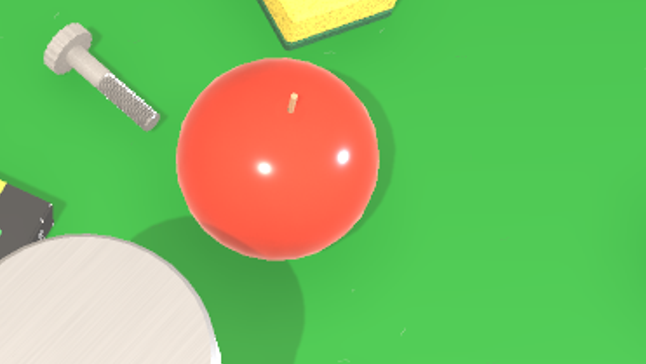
farther from camera: the spot at pixel <74, 328> than the spot at pixel <371, 288>? Answer yes or no.
no
Give the depth of the bolt near <96, 74> relative to the camera. I need it in cm.
56.5cm
I want the depth gap: how far behind the spot at pixel <208, 98> is the spot at pixel <305, 37>? I need it in cm.
8.9cm
